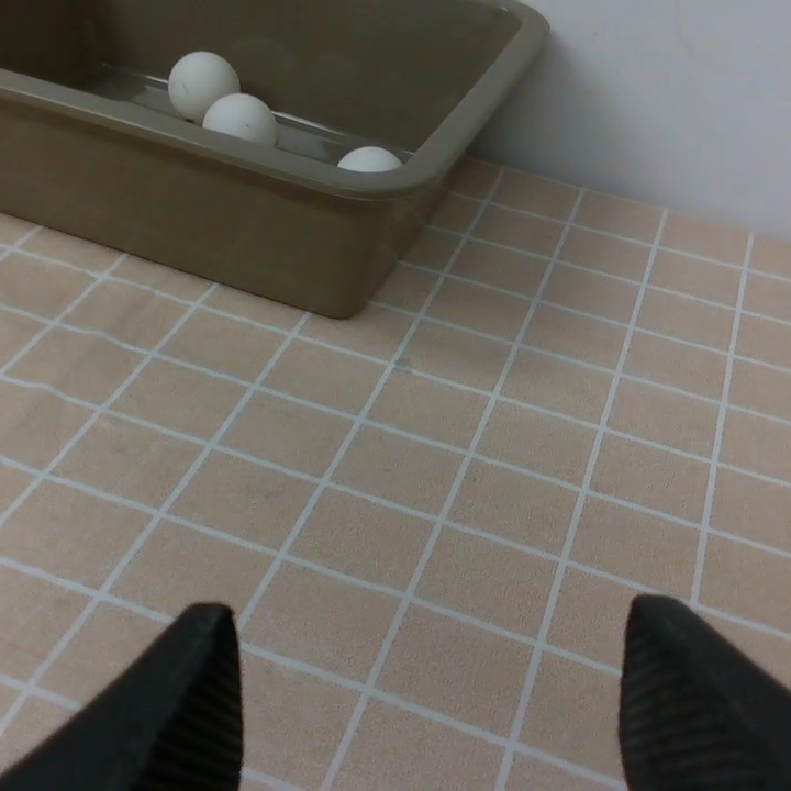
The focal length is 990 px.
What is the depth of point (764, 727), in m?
0.084
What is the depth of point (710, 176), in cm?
55.9
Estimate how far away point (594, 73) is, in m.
0.547
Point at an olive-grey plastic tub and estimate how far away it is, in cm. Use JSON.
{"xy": [11, 84], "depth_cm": 40.5}
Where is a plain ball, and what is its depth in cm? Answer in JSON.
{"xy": [201, 75], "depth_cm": 55.3}
